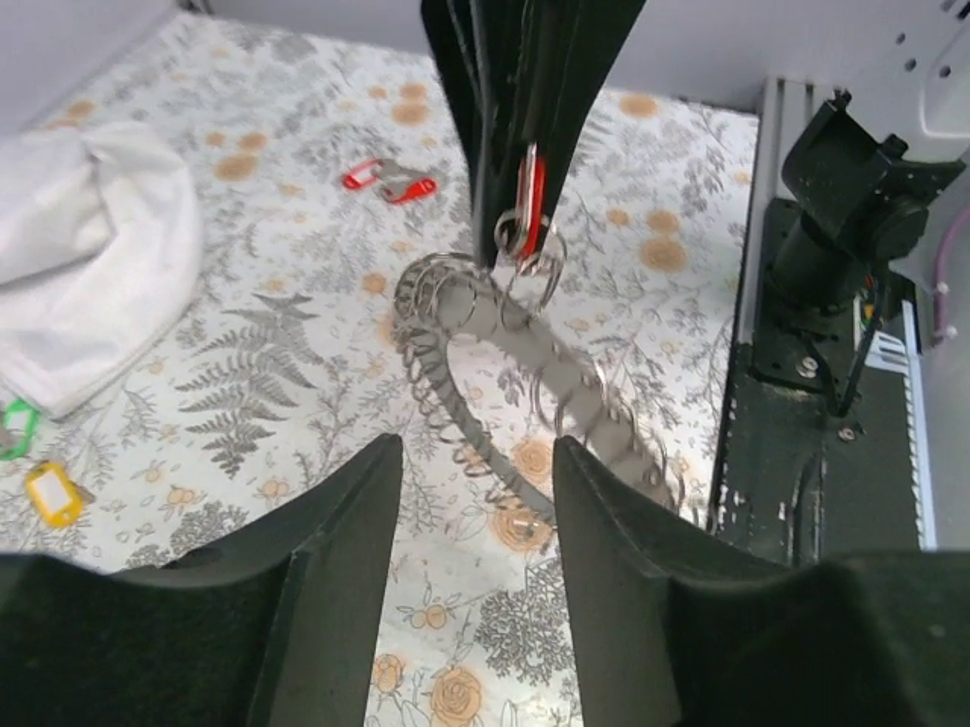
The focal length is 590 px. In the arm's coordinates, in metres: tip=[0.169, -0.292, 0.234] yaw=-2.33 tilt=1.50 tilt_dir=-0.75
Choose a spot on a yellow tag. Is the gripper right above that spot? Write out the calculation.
Yellow tag: pixel (52, 491)
Spot straight below the gripper: (478, 635)
Error right in the picture ≈ -0.274 m
Error up in the picture ≈ 0.082 m
Picture right, in the arm's axes = (cos(yaw), sin(yaw)) = (cos(-2.33), sin(-2.33)) = (-0.688, -0.725)
Picture up, in the arm's axes = (-sin(yaw), cos(yaw)) = (0.725, -0.688)
Move = error right × picture right + error up × picture up = -0.274 × (-0.688, -0.725) + 0.082 × (0.725, -0.688) = (0.248, 0.142) m
New position = tip + move = (0.169, -0.292) + (0.248, 0.142) = (0.417, -0.150) m
Length of the move = √(0.248² + 0.142²) = 0.286 m
Lined up (within 0.02 m)? 0.286 ≥ 0.02, so no
